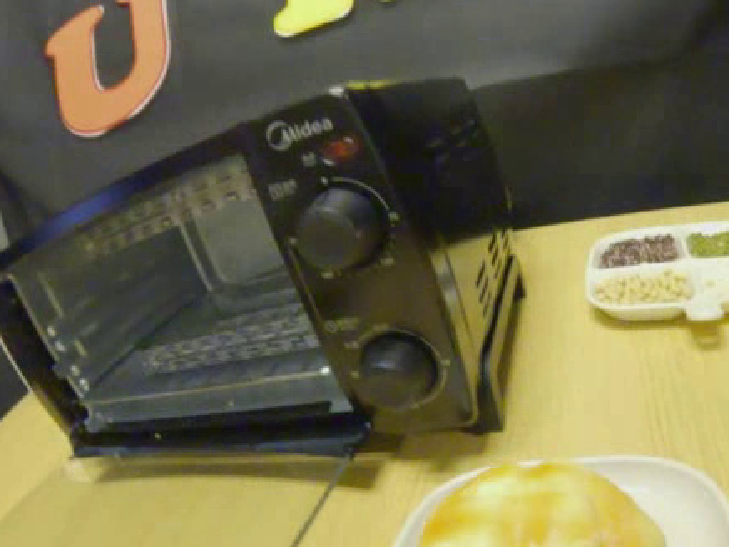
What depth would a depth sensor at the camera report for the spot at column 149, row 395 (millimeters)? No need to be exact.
Roughly 358 mm.
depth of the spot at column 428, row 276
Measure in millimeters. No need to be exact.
Maybe 226 mm.
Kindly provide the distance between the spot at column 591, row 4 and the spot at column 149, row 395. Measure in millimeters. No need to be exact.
Looks like 617 mm.
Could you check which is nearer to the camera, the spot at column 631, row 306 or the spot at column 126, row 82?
Looks like the spot at column 631, row 306.
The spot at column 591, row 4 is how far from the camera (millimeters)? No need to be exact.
Somewhere near 509 mm.
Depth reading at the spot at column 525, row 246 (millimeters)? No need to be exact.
Approximately 519 mm.
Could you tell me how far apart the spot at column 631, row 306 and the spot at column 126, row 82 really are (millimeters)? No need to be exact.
roughly 816 mm
